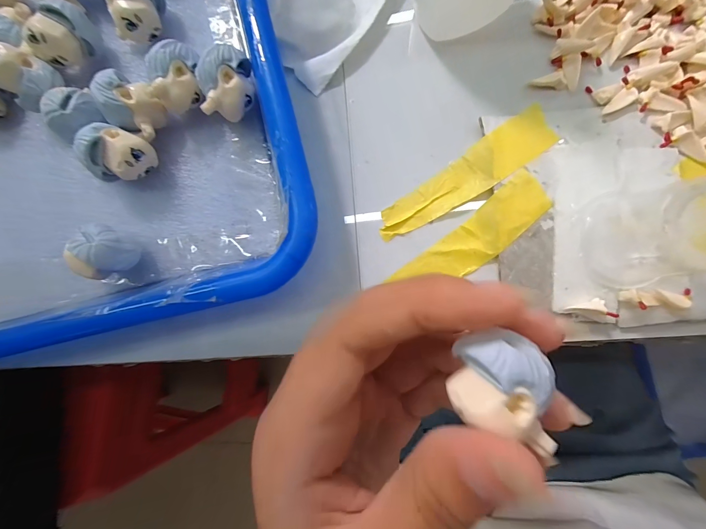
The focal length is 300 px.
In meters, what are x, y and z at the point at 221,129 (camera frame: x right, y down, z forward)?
(-0.062, -0.064, 0.144)

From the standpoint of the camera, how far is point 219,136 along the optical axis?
0.472 feet

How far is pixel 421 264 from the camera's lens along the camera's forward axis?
138mm

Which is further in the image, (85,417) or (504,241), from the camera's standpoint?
(85,417)

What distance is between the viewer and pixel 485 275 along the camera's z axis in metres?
0.13

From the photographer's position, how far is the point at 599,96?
5.06 inches

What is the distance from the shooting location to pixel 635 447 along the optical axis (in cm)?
24.1

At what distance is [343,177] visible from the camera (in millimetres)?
143

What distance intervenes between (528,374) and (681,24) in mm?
171

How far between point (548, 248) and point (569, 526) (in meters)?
0.19

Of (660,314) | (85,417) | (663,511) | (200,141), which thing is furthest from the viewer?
(85,417)

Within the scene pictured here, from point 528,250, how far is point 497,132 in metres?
0.05

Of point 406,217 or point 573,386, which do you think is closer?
point 406,217

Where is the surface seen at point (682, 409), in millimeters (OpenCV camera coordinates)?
(780, 343, 721)

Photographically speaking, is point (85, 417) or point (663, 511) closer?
point (663, 511)

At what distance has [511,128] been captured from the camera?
13.3 cm

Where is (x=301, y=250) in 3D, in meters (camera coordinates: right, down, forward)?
(-0.020, -0.005, 0.117)

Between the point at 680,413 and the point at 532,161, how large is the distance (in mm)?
994

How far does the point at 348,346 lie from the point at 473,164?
10.4 centimetres

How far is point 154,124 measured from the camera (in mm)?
138

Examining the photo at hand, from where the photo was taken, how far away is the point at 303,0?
13.9 centimetres

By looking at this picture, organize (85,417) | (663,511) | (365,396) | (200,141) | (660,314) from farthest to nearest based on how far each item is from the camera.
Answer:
1. (85,417)
2. (663,511)
3. (200,141)
4. (660,314)
5. (365,396)

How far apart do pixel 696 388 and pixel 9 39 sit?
1.21 meters
